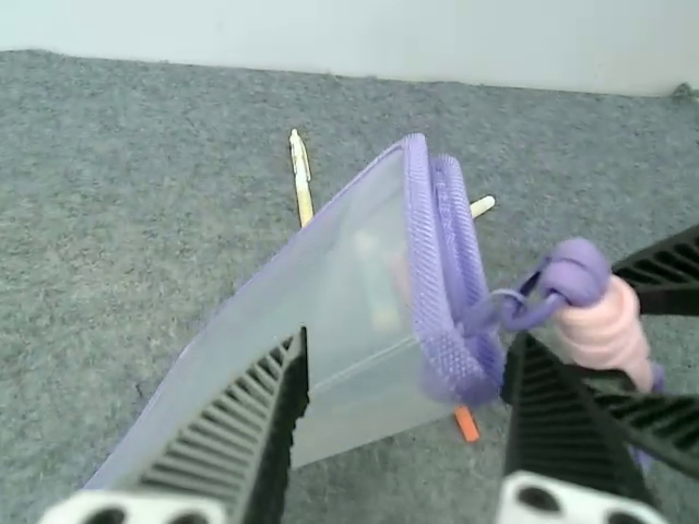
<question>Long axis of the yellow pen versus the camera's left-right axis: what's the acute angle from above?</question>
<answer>81 deg</answer>
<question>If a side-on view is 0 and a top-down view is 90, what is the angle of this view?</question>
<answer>52 deg</answer>
